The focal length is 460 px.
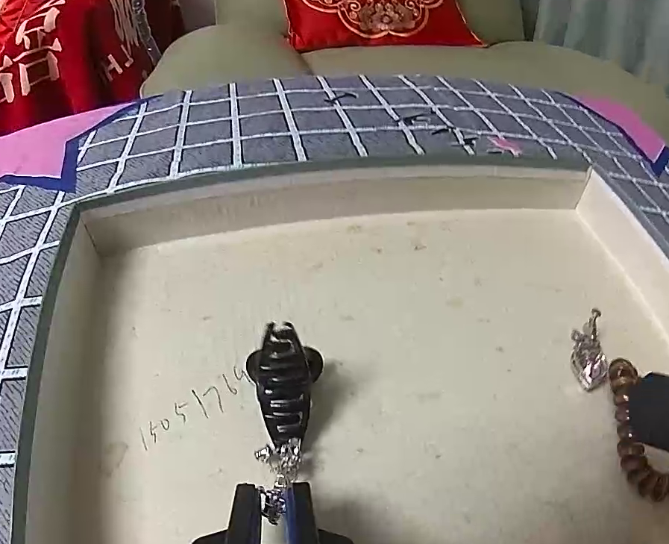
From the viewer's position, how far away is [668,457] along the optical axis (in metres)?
0.148

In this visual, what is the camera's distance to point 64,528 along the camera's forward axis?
10.9 cm

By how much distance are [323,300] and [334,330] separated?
0.017 m

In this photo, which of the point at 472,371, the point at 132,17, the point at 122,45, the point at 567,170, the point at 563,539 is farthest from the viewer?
the point at 132,17

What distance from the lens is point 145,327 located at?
0.594 feet

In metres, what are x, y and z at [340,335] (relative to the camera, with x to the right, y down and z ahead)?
(0.002, 0.025, 0.183)

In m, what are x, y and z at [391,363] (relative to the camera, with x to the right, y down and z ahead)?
(0.022, 0.035, 0.174)

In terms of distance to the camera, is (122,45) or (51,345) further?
(122,45)

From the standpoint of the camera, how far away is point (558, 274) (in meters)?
0.222

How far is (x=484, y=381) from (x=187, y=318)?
0.124m

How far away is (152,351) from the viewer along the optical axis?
0.172 metres

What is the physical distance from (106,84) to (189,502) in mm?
761

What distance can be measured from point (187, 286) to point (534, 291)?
0.535 feet

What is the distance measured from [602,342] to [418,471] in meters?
0.118

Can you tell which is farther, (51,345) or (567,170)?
(567,170)

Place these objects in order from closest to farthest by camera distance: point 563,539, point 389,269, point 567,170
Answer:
point 563,539 < point 389,269 < point 567,170

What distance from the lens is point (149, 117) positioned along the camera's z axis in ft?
1.142

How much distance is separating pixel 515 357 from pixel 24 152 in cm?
38.9

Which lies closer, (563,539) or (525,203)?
(563,539)

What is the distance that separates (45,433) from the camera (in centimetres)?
12.1

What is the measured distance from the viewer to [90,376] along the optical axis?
0.523 ft

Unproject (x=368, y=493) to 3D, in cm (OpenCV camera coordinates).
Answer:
(1.2, 7.0, 13.6)

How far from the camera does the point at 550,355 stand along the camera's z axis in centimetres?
18.3
